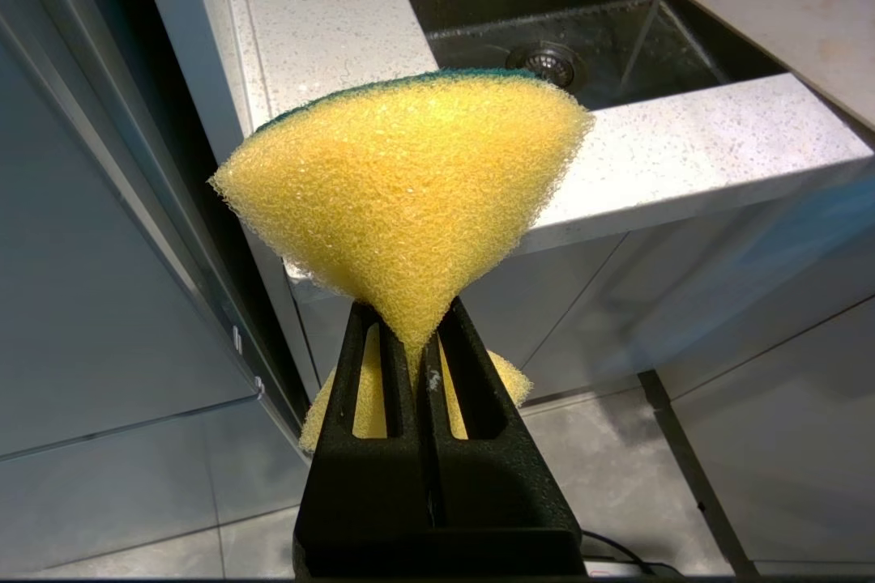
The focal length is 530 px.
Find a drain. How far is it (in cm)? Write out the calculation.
Location: (542, 57)
Edge pixels: (514, 48), (582, 75)
Apparent size = √((582 - 514)² + (75 - 48)²) = 73 px
True size ≈ 11.0 cm
Depth = focal length × true size / apparent size = 530 × 11.0 / 73 = 79.9 cm
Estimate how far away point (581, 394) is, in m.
1.11
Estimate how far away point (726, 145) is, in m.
0.42
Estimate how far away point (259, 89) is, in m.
0.40
